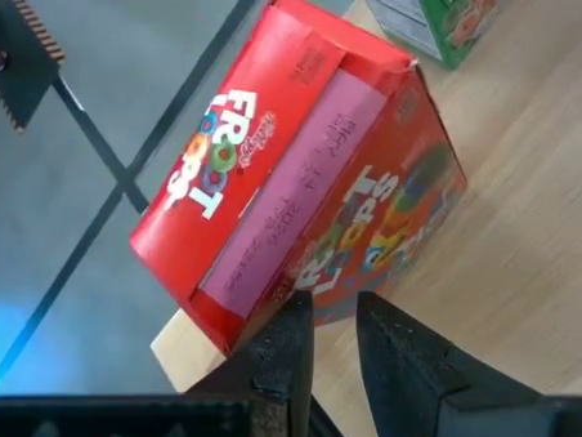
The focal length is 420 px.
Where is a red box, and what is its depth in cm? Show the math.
Position in the image: (314, 184)
Endpoints: (219, 345), (395, 47)
Span in pixels = √((395 - 219)² + (345 - 47)²) = 346 px
Real span ≈ 7.1 cm
Distance from the camera = focal length · real span / span in pixels = 420 · 7.1 / 346 = 8.6 cm
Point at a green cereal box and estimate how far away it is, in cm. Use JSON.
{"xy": [438, 26], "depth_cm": 15.7}
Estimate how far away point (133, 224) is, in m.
1.700
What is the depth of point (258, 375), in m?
0.063
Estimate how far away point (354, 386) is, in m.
0.203
